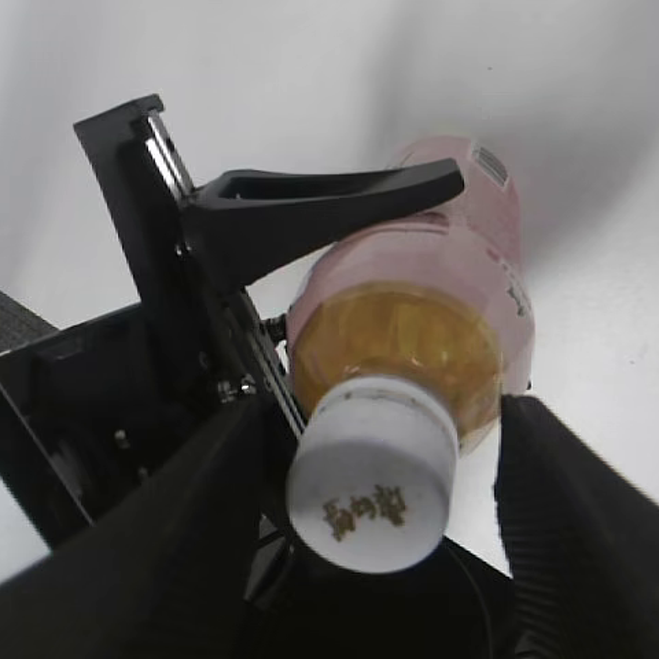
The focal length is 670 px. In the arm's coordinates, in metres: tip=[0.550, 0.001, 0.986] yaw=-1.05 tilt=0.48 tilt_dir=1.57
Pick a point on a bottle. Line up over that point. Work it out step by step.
Bottle: pixel (418, 310)
Going straight down, the gripper lands at: (379, 446)
Gap right in the image ≈ -0.001 m
Gap up in the image ≈ 0.021 m
Image right, in the arm's axes = (cos(yaw), sin(yaw)) = (cos(-1.05), sin(-1.05)) = (0.498, -0.867)
Image up, in the arm's axes = (-sin(yaw), cos(yaw)) = (0.867, 0.498)
Move = gap right × image right + gap up × image up = -0.001 × (0.498, -0.867) + 0.021 × (0.867, 0.498) = (0.018, 0.011) m
Target = tip + move = (0.550, 0.001) + (0.018, 0.011) = (0.568, 0.012) m
Distance to move = √(0.018² + 0.011²) = 0.021 m
Lined up before the move (within 0.02 m)? 0.021 ≥ 0.02, so no
